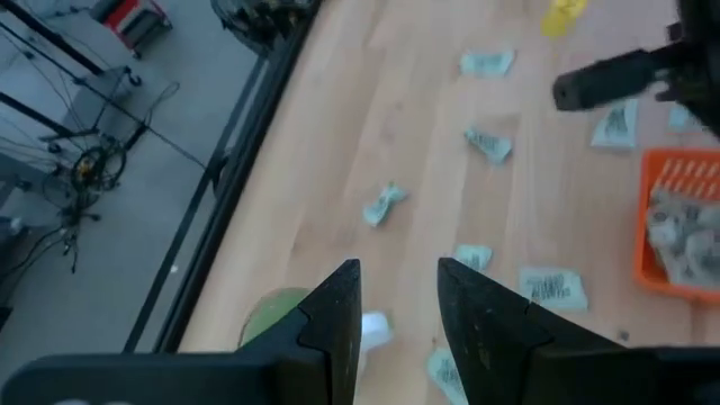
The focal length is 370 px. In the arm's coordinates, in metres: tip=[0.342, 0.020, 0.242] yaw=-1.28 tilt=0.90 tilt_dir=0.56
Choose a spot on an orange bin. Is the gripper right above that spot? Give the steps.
Orange bin: at (681, 170)
Going straight down, the gripper lands at: (468, 358)
Gap right in the image: about 0.187 m
Gap up in the image: about 0.128 m
Image right, in the arm's axes = (cos(yaw), sin(yaw)) = (cos(-1.28), sin(-1.28)) = (0.287, -0.958)
Image up, in the arm's axes = (-sin(yaw), cos(yaw)) = (0.958, 0.287)
Move = gap right * image right + gap up * image up = 0.187 * (0.287, -0.958) + 0.128 * (0.958, 0.287) = (0.176, -0.142) m
Target = tip + move = (0.342, 0.020) + (0.176, -0.142) = (0.518, -0.122) m
Length of the move = sqrt(0.176^2 + (-0.142)^2) = 0.226 m
Lined up (within 0.02 m)? 0.226 >= 0.02, so no
